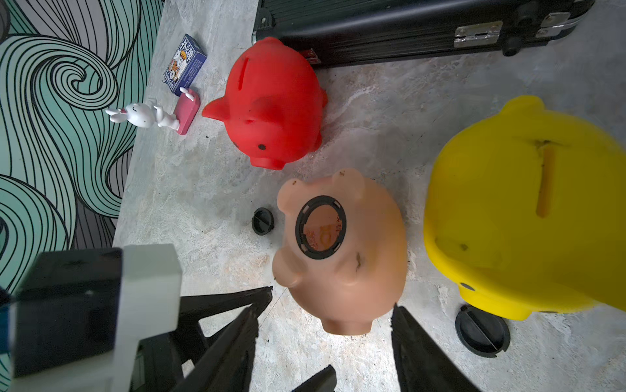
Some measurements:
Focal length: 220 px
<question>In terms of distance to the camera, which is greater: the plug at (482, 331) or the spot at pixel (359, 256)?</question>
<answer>The plug at (482, 331)</answer>
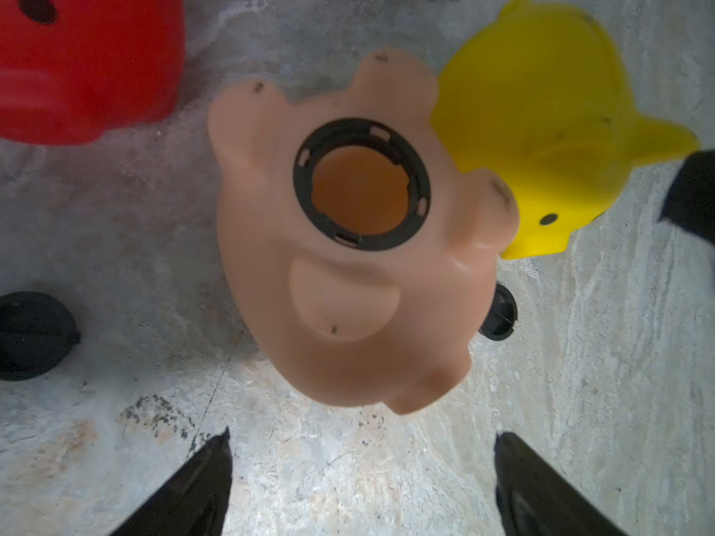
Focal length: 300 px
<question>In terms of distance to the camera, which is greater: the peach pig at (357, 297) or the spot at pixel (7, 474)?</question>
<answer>The spot at pixel (7, 474)</answer>
